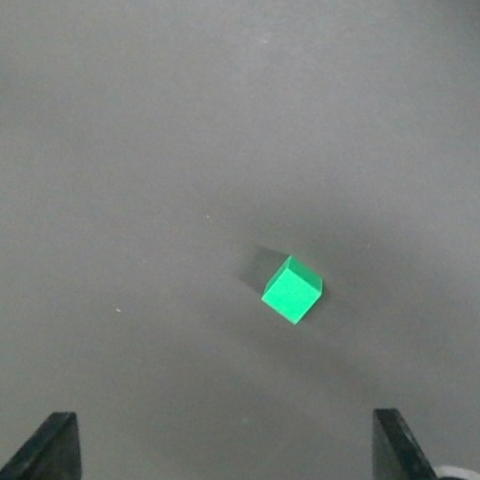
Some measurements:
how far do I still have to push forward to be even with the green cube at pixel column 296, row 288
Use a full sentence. In the pointing direction, the distance still to close between the jaws and the green cube at pixel column 296, row 288 is 24.6 cm.
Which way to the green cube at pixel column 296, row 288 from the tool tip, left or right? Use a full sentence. To reach the green cube at pixel column 296, row 288, the hand has to go right.
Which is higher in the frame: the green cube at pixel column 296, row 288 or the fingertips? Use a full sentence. In the frame, the green cube at pixel column 296, row 288 appears higher than the fingertips.
